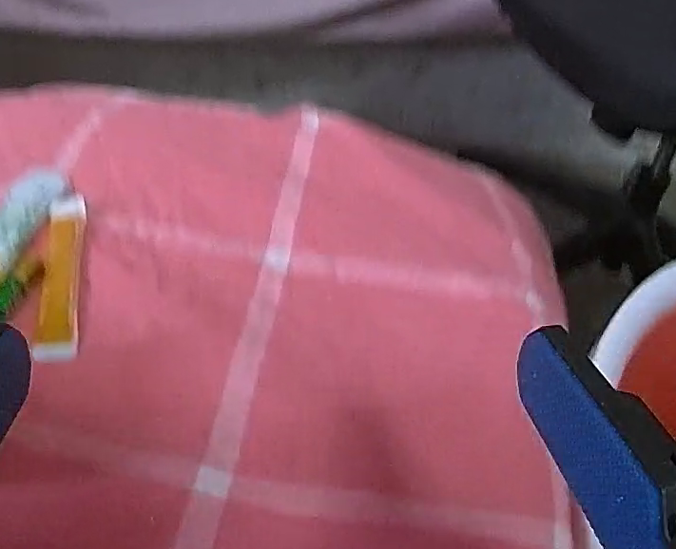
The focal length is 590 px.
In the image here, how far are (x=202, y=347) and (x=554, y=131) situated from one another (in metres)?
1.099

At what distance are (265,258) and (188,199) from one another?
0.047 metres

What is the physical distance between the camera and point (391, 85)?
1.077m

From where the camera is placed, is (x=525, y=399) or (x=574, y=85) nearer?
(x=525, y=399)

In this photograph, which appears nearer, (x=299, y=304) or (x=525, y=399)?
(x=525, y=399)

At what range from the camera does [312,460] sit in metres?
0.159

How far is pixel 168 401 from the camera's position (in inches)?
6.64

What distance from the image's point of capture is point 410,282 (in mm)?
223

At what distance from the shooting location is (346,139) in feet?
0.909

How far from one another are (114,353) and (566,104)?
1.097 meters

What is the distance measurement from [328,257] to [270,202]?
0.038 m

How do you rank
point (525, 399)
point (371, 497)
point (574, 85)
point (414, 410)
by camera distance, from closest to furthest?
point (525, 399) → point (371, 497) → point (414, 410) → point (574, 85)

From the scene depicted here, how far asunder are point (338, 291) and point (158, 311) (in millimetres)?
65

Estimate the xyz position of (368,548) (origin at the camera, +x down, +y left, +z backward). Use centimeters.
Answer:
(7.2, -1.0, -14.1)

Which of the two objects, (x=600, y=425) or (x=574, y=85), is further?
(x=574, y=85)

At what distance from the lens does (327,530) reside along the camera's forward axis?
0.469 ft

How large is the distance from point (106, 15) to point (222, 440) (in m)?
0.946

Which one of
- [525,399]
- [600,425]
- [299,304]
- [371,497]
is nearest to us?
[600,425]

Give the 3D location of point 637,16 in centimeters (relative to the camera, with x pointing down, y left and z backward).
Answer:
(-21.5, -27.9, -44.1)

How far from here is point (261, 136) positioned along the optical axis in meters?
0.276

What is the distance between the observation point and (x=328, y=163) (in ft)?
0.867

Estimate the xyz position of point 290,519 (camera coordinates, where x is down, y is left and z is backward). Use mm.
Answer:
(65, 11, -144)

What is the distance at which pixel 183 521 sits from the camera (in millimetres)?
138
